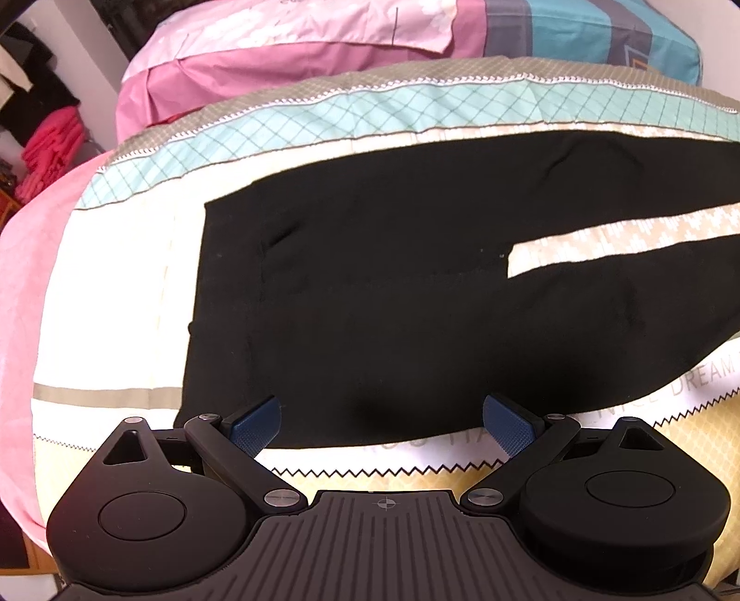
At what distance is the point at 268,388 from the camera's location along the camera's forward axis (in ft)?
0.817

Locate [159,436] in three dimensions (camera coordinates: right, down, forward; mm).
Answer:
(-67, 37, 84)

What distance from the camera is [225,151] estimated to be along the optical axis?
348 millimetres

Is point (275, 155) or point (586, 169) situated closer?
point (586, 169)

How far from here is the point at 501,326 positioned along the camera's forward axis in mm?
234

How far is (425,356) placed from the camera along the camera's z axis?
0.789 feet

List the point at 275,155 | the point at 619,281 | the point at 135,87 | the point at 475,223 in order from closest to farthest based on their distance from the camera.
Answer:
1. the point at 619,281
2. the point at 475,223
3. the point at 275,155
4. the point at 135,87

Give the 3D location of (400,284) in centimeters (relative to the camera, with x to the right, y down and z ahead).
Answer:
(1.5, -2.3, 26.9)

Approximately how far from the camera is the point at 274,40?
60.3 cm

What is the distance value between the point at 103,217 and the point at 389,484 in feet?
1.598

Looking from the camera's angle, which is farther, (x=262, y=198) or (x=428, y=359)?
(x=262, y=198)

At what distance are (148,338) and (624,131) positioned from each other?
0.583 m

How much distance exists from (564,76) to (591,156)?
0.160 meters

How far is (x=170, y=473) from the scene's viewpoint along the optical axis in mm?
62

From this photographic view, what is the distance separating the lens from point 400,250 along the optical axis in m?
0.283

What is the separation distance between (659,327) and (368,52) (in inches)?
32.32

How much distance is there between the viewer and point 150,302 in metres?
0.305

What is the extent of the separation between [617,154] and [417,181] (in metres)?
0.233

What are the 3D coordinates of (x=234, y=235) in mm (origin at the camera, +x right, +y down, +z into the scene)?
(-145, -77, 312)

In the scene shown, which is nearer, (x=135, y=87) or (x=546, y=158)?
(x=546, y=158)

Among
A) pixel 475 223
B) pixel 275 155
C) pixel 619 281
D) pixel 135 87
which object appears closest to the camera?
pixel 619 281

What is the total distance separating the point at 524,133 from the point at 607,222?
129 mm

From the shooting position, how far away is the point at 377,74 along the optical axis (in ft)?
1.202
